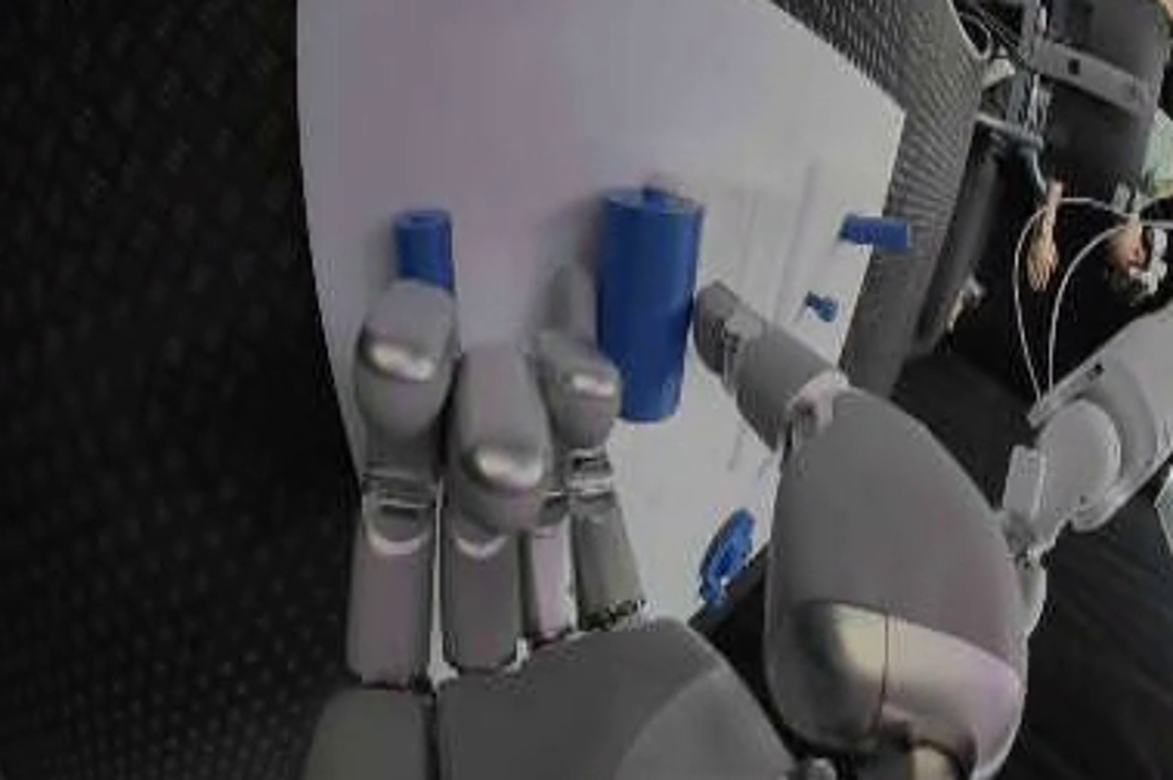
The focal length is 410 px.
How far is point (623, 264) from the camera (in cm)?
12.1
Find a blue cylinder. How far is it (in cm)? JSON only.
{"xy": [651, 236], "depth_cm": 11.5}
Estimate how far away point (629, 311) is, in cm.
12.6
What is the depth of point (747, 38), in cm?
14.4
